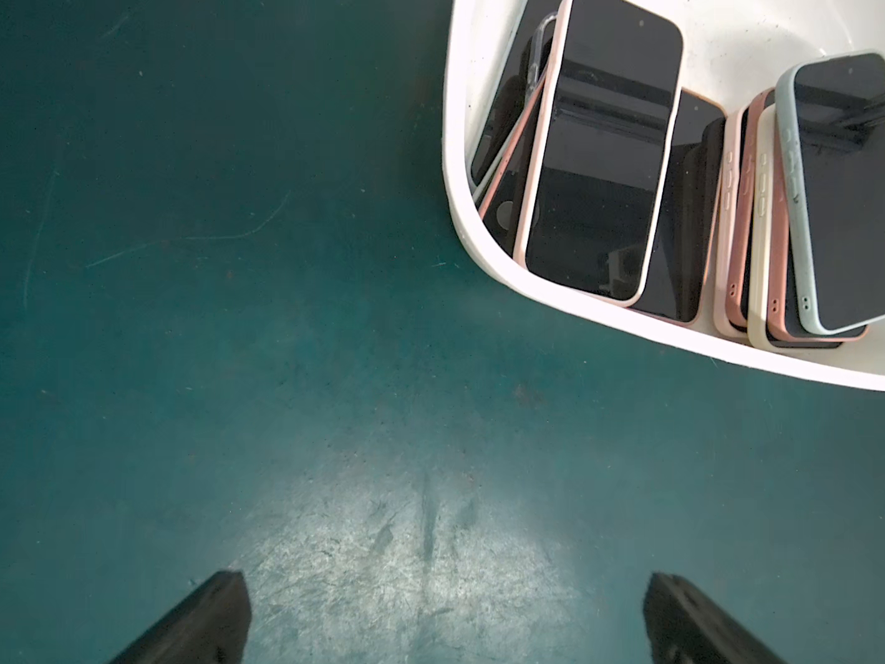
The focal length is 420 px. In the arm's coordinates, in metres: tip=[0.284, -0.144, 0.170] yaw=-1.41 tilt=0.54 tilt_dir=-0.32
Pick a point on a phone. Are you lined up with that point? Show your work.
Phone: pixel (831, 95)
Going straight down, the gripper lands at: (379, 456)
Gap right in the image ≈ 0.265 m
Gap up in the image ≈ 0.201 m
Image right, in the arm's axes = (cos(yaw), sin(yaw)) = (cos(-1.41), sin(-1.41)) = (0.160, -0.987)
Image up, in the arm's axes = (-sin(yaw), cos(yaw)) = (0.987, 0.160)
Move = gap right × image right + gap up × image up = 0.265 × (0.160, -0.987) + 0.201 × (0.987, 0.160) = (0.241, -0.229) m
New position = tip + move = (0.284, -0.144) + (0.241, -0.229) = (0.525, -0.373) m
Distance to move = √(0.241² + (-0.229)²) = 0.332 m
Lined up (within 0.02 m)? 0.332 ≥ 0.02, so no
